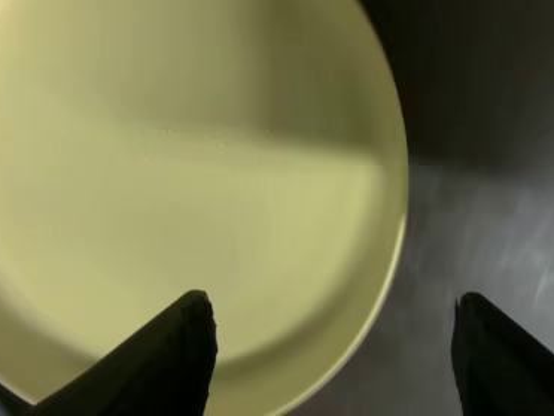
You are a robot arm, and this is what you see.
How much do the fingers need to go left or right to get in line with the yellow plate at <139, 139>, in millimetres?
Roughly 72 mm to the left for the yellow plate at <139, 139>.
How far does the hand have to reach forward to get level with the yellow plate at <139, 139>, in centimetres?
Approximately 9.8 cm.
